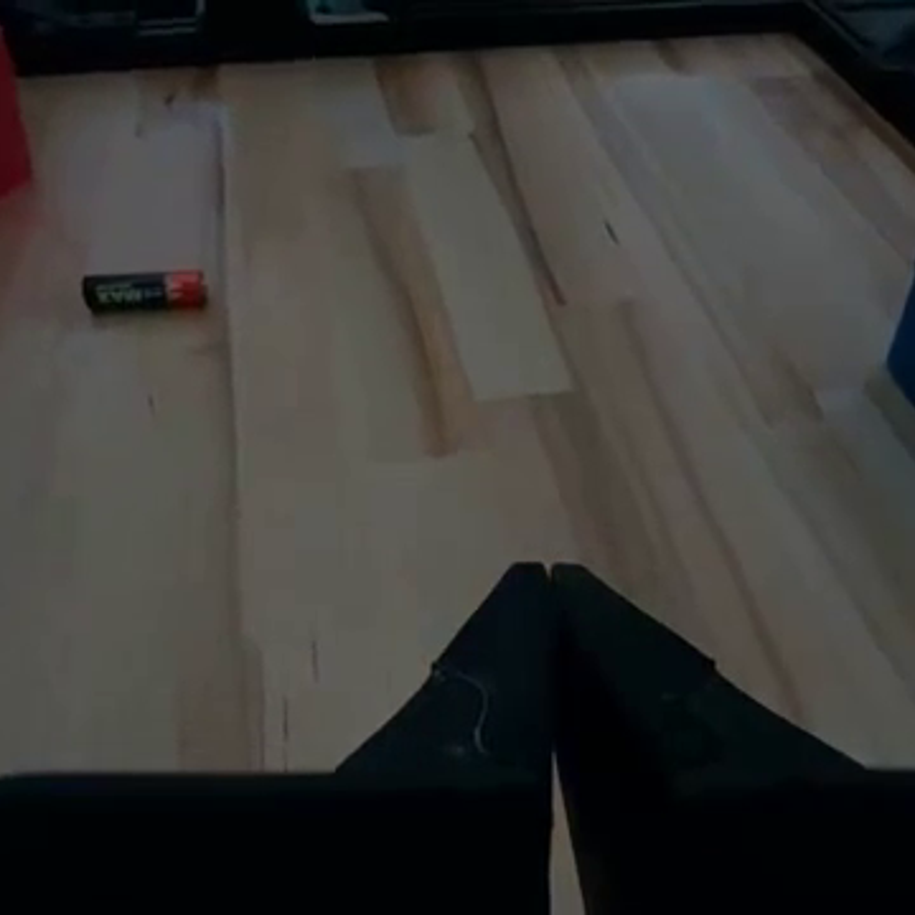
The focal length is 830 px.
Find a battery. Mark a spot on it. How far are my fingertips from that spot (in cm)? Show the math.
Where the fingertips would meet: at (544, 605), depth ≈ 10.9 cm
Battery: at (120, 291), depth ≈ 34.7 cm
Forward = object depth - fingertip depth = 34.7 - 10.9 = 23.8 cm
Right of the fingertips ≈ -15.6 cm
Down from the fingertips ≈ -9.2 cm
Distance = sqrt(forward^2 + right^2 + down^2) = sqrt(23.8^2 + (-15.6)^2 + (-9.2)^2) = 29.9 cm
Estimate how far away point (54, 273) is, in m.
0.370
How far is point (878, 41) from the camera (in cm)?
50.8
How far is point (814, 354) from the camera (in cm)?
35.4
